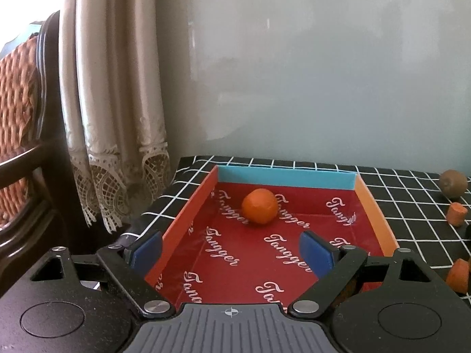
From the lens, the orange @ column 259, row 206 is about 10.3 inches away.
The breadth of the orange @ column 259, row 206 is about 1.5 inches.
